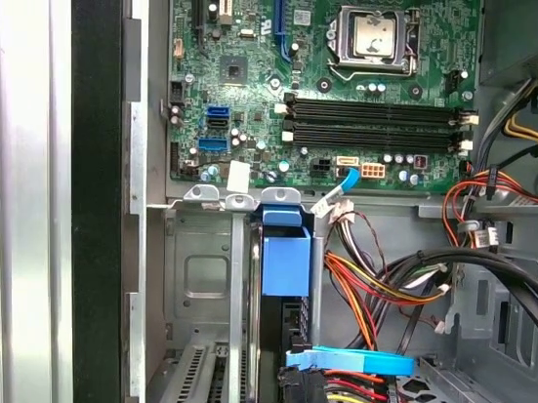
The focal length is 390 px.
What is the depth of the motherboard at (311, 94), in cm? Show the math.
Physical size ≈ 24.6 cm
Endpoints: (168, 94), (472, 96)
Apparent size = sqrt((472 - 168)^2 + (96 - 94)^2) = 304 px
Distance = focal length * physical size / apparent size = 390 * 24.6 / 304 = 31.6 cm
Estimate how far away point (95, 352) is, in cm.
15.2
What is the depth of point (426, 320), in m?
0.34
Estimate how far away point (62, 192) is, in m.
0.15
